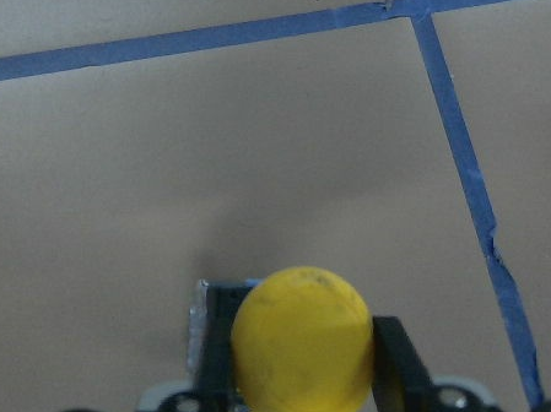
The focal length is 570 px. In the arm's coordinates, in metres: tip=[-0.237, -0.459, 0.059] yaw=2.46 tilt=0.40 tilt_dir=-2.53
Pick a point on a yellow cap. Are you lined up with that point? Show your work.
Yellow cap: at (302, 348)
Where the gripper would land: (302, 359)
Offset right in the picture ~ -0.003 m
Offset up in the picture ~ 0.004 m
Picture right, in the arm's axes = (cos(yaw), sin(yaw)) = (cos(2.46), sin(2.46)) = (-0.777, 0.630)
Picture up, in the arm's axes = (-sin(yaw), cos(yaw)) = (-0.630, -0.777)
Move = offset right * picture right + offset up * picture up = -0.003 * (-0.777, 0.630) + 0.004 * (-0.630, -0.777) = (0.000, -0.005) m
Target = tip + move = (-0.237, -0.459) + (0.000, -0.005) = (-0.237, -0.464) m
Length of the move = sqrt(0.000**2 + (-0.005)**2) = 0.005 m
Lined up (within 0.02 m)? 0.005 < 0.02, so yes
